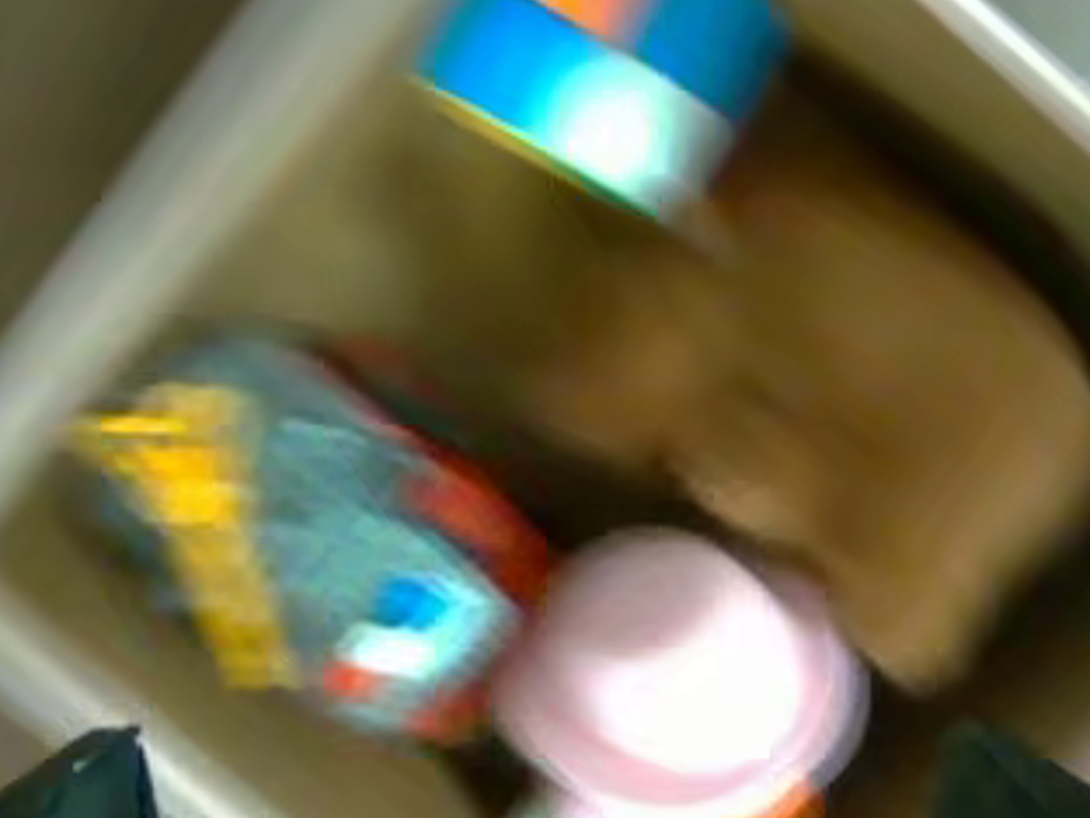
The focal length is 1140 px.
Is the strip of image to the left of the stuffed animal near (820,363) wider than the strip to its right? yes
Dragging the stuffed animal to the right in the image: toward the centre or away from the centre? away from the centre
